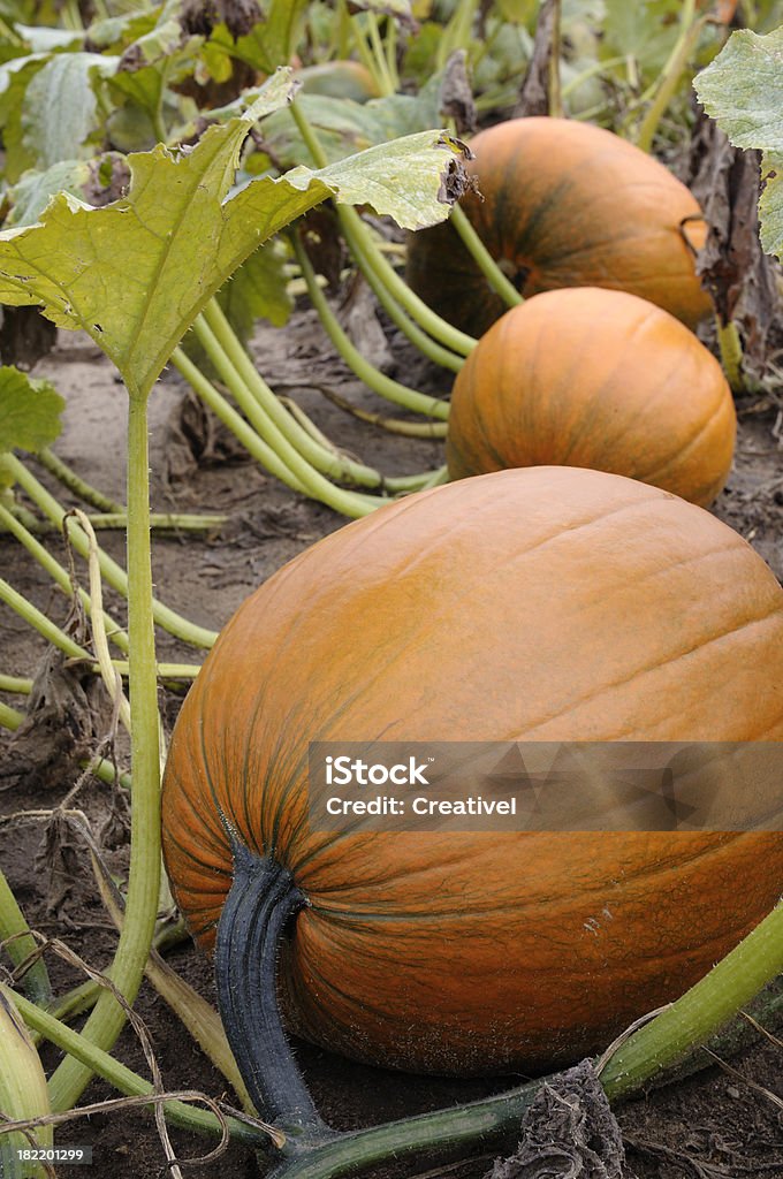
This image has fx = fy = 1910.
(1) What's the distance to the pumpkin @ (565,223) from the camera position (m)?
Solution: The depth is 2.22 meters.
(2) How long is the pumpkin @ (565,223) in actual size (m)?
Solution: close to 0.34 meters
